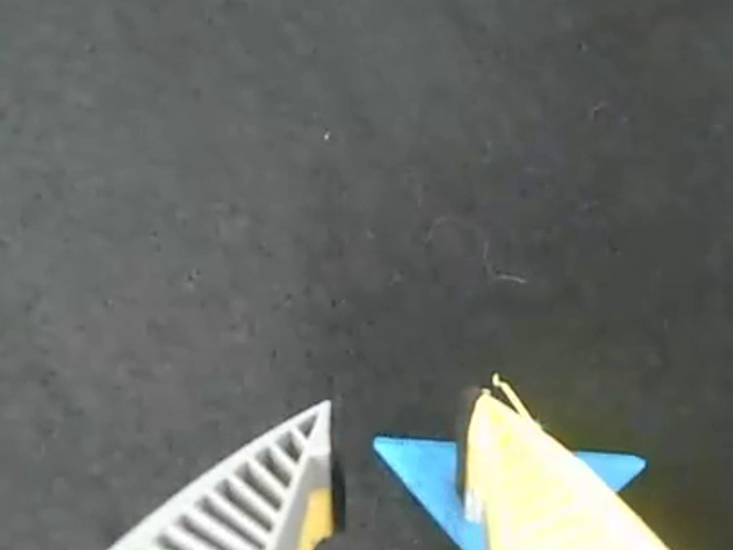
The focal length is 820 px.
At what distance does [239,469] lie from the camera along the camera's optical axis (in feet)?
0.356

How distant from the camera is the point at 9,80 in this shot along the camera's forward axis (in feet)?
0.482

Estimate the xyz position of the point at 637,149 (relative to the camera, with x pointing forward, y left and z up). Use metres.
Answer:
(0.144, -0.047, 0.022)

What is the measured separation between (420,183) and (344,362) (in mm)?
34

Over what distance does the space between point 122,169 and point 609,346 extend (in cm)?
9.0

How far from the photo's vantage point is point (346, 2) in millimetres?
147

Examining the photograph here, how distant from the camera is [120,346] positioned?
14.2 centimetres

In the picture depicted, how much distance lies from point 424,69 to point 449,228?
29 millimetres

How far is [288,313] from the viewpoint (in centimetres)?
14.2

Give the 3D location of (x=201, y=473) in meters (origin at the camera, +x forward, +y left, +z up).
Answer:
(0.140, 0.028, -0.034)

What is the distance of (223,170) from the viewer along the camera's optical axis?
14.5 cm

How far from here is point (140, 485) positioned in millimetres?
140

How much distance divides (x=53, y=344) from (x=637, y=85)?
11.1cm

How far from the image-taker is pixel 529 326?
0.141 m

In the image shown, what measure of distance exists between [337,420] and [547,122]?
0.209 ft

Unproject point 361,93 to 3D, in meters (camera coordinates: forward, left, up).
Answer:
(0.146, 0.001, 0.032)

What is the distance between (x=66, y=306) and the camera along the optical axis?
0.143 meters

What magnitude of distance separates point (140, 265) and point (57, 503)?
1.69 inches
